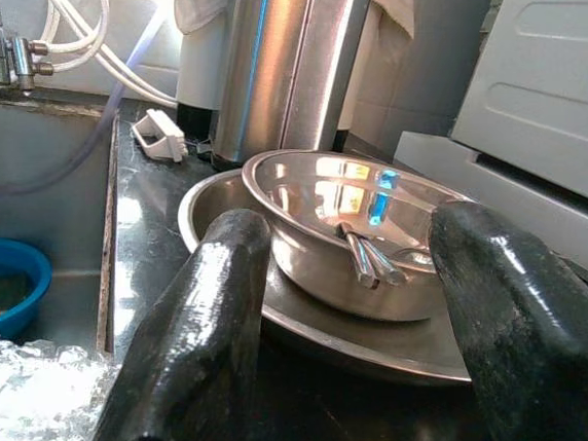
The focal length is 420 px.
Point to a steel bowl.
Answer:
[351,230]

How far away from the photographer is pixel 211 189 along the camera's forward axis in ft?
0.723

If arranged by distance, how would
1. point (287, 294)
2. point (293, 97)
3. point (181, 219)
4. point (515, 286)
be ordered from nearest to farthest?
point (515, 286) < point (181, 219) < point (287, 294) < point (293, 97)

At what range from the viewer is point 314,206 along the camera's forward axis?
25.0 centimetres

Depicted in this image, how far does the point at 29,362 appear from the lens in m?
0.108

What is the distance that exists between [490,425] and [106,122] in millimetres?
478

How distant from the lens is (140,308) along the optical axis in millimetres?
173

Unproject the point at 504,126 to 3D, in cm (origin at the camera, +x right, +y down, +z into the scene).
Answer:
(23.2, -10.4, 45.0)

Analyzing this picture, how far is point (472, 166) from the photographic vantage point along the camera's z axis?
0.477 metres

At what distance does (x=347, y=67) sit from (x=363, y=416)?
27.8 cm

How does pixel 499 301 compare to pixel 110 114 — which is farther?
pixel 110 114

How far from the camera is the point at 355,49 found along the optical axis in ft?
1.111

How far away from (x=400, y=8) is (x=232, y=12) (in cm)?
20.4

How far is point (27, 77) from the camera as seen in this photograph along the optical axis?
0.293 metres

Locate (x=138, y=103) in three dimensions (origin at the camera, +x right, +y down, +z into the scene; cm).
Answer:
(-18.5, -14.0, 47.5)

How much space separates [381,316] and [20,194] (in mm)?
462

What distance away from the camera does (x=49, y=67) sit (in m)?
0.308

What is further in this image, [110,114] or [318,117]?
[110,114]
